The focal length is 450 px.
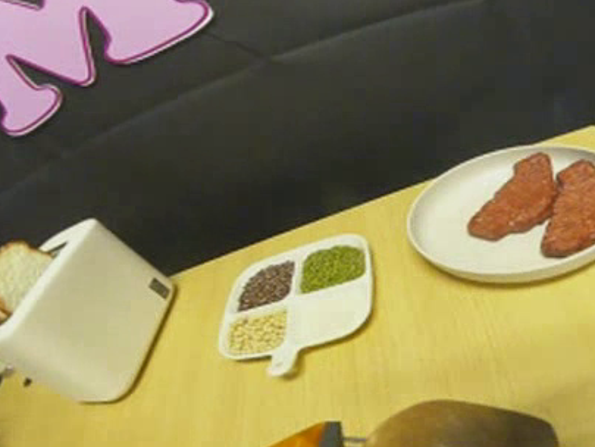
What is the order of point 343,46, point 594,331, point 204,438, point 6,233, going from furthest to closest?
point 6,233, point 343,46, point 204,438, point 594,331

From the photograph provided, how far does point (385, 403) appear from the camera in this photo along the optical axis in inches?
10.21

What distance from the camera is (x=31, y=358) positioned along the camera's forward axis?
0.357m

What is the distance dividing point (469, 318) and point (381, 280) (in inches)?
3.69

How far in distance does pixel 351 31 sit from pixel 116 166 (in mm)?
354

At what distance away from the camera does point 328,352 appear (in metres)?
0.323

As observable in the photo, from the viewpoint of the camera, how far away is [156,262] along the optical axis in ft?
2.138

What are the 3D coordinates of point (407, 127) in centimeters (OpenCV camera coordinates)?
(13.4, -14.0, 53.8)

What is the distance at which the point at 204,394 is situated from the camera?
1.136 feet

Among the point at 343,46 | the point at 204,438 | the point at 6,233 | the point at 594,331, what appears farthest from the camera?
the point at 6,233

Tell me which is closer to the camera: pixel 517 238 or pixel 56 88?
pixel 517 238

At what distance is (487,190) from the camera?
40.0 centimetres

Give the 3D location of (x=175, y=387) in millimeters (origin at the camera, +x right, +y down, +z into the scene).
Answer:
(-118, 165, 373)

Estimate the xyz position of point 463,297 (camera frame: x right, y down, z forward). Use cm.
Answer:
(12.1, 6.1, 30.8)

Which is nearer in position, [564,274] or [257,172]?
[564,274]

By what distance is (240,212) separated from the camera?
24.03 inches

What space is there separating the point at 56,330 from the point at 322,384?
261 millimetres

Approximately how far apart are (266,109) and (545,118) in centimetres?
36.8

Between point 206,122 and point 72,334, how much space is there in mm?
317

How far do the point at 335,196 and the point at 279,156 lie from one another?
0.098 metres

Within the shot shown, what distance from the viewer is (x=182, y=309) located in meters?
0.485

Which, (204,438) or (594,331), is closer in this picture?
(594,331)

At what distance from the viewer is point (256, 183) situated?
58.6 centimetres
